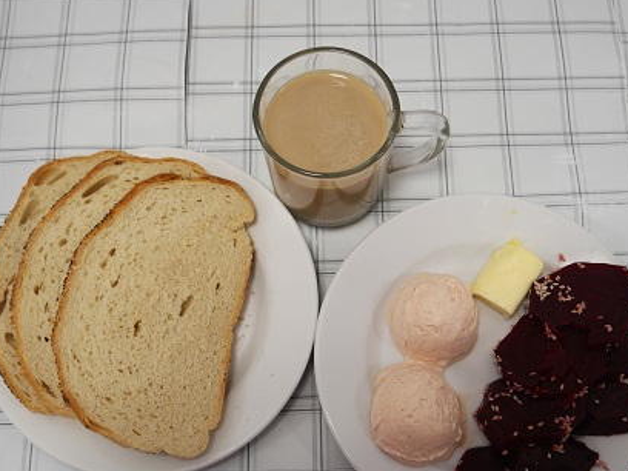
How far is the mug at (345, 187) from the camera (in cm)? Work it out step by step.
Edges: (305, 224), (442, 114)
True size ~ 11.0 cm
Size in pixels = sqrt((442 - 305)**2 + (224 - 114)**2) = 176 px
Focal length ~ 670 px
Depth = focal length * true size / size in pixels = 670 * 11.0 / 176 = 41.9 cm
